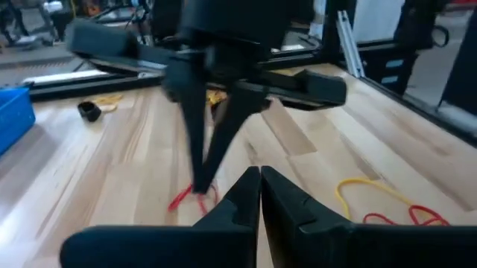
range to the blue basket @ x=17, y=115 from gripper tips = 17.7 in
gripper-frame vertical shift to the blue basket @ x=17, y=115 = 1.6 in down
